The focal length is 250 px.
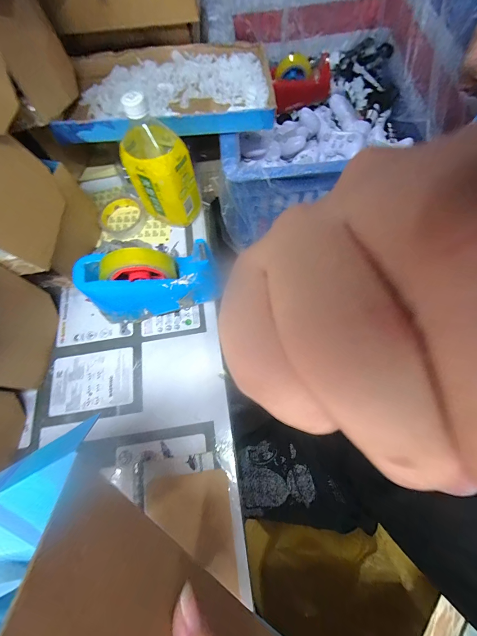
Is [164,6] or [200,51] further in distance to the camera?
[200,51]

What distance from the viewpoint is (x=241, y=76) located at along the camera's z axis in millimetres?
469

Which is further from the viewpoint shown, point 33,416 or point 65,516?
point 33,416

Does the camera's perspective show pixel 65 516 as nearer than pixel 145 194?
Yes

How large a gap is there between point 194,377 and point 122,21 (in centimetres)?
62.0

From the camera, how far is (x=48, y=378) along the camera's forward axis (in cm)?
41.1

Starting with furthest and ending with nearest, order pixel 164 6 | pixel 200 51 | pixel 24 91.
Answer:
pixel 200 51 > pixel 164 6 > pixel 24 91

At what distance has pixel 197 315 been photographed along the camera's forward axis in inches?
17.09

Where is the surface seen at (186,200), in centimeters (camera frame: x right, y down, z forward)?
(-9.1, -20.7, 44.9)

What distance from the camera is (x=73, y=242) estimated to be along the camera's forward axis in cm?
42.5

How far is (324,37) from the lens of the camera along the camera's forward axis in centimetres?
83.9

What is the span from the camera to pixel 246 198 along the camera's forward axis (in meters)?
0.45

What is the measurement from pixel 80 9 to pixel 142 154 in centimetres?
28.1

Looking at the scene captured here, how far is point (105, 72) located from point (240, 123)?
28.9cm

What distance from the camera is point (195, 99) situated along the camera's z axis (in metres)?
0.46

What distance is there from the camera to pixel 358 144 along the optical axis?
61.6 cm

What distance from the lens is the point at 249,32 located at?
81.5 cm

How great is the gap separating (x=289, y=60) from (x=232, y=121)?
56.7 cm

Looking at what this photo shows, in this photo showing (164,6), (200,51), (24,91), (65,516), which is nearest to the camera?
(65,516)

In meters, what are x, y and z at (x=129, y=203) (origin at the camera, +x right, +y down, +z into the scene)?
(-0.222, -0.235, 0.521)

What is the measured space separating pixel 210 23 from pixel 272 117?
0.38 meters

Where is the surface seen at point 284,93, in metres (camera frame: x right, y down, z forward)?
(0.148, -0.727, 0.824)

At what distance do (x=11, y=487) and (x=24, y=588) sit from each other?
4.25 inches
